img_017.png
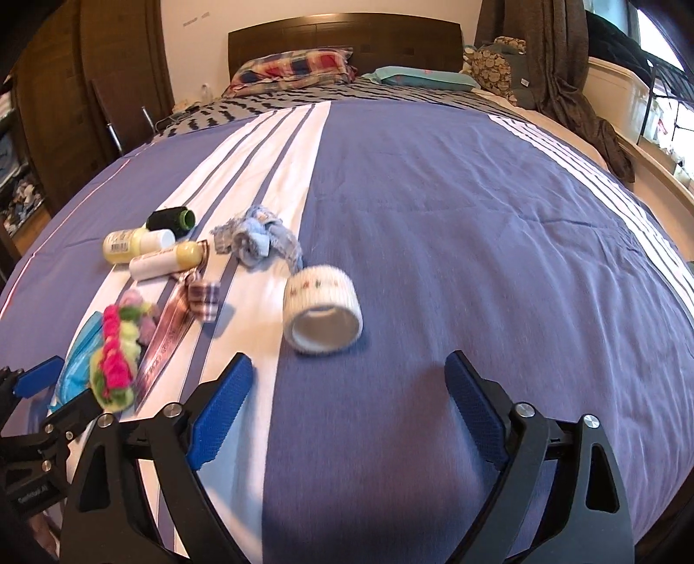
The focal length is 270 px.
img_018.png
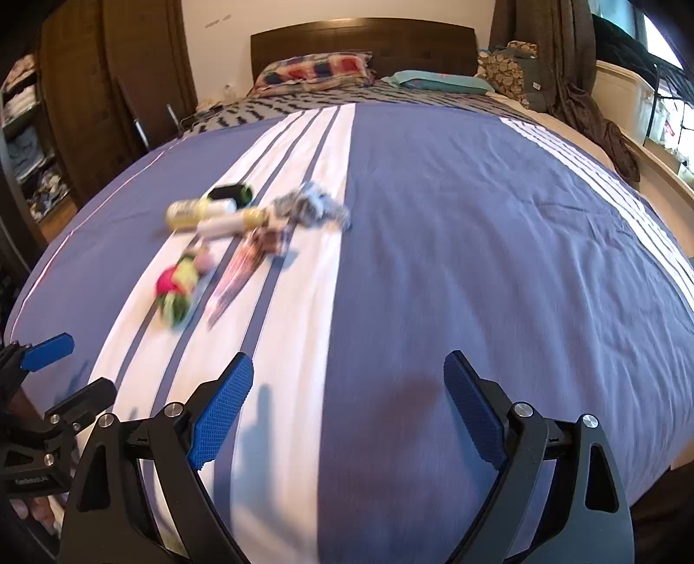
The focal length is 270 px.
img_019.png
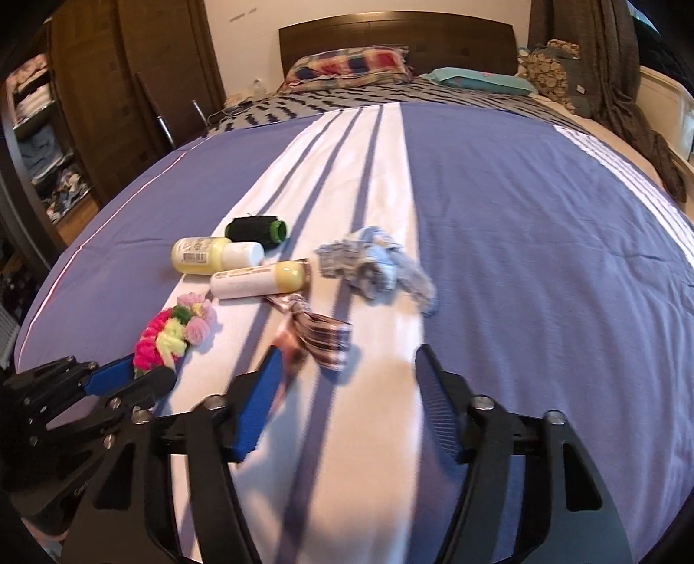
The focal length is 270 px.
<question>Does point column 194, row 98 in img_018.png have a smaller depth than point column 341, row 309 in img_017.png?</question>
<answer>no</answer>
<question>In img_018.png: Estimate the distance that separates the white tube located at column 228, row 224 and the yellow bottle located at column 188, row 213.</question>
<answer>about 61 mm</answer>
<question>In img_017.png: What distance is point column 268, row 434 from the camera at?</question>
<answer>about 97 mm</answer>
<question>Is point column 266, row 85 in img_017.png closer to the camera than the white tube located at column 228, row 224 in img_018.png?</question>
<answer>no</answer>
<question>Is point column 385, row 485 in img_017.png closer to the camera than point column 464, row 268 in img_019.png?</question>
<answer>yes</answer>
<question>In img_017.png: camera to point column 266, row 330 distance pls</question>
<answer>about 135 mm</answer>
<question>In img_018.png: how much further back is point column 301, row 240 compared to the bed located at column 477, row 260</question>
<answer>about 39 mm</answer>
